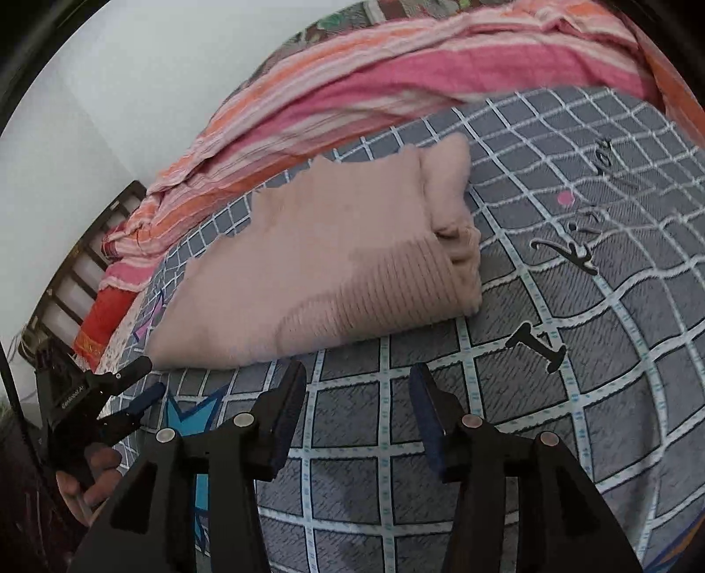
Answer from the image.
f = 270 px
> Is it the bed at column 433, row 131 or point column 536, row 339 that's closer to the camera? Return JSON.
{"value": "point column 536, row 339"}
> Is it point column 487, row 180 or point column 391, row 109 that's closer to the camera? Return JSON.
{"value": "point column 487, row 180"}
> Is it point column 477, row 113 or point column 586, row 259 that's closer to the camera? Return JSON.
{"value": "point column 586, row 259"}
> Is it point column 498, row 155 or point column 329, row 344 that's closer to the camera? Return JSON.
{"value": "point column 329, row 344"}
